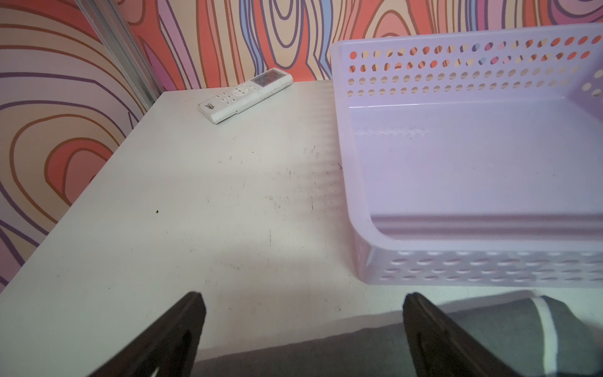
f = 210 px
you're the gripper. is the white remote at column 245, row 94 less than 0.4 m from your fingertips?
Yep.
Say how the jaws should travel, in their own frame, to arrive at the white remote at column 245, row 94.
Left 0.089 m; up 0.058 m; forward 0.294 m.
